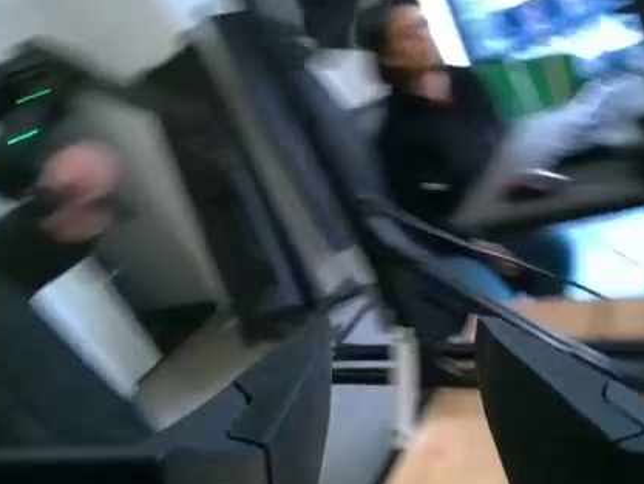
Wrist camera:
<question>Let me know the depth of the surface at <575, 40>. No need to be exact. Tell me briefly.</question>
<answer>3.03 meters.</answer>
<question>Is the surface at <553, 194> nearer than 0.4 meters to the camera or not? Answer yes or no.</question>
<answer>no</answer>
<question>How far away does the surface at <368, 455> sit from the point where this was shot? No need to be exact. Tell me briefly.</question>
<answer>It's 0.64 meters away.</answer>
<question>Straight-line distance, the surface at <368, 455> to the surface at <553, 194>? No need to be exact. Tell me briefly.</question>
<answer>About 0.57 meters, straight-line.</answer>
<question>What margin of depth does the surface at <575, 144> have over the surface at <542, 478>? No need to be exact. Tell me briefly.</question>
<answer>Close to 0.89 meters.</answer>
